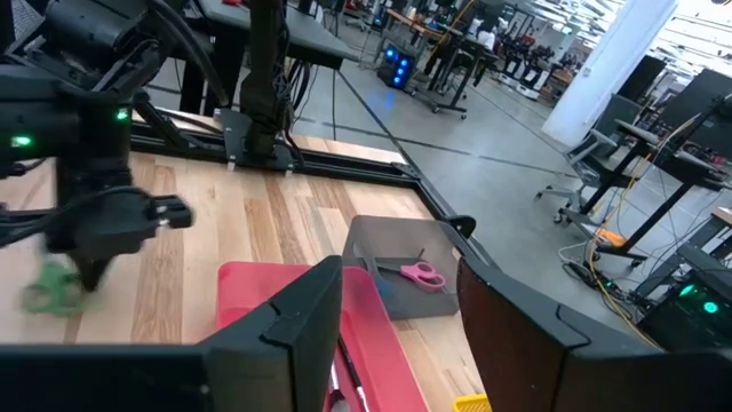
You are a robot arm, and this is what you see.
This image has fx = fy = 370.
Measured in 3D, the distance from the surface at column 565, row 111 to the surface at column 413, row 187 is 565.0 cm.
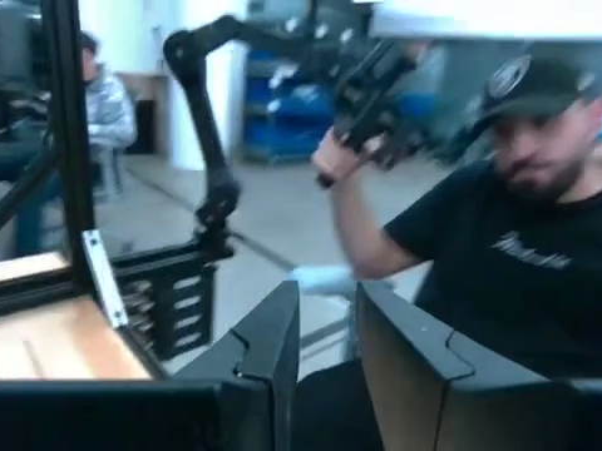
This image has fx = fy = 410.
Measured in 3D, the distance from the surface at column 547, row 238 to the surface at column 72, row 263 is 73.1 cm.
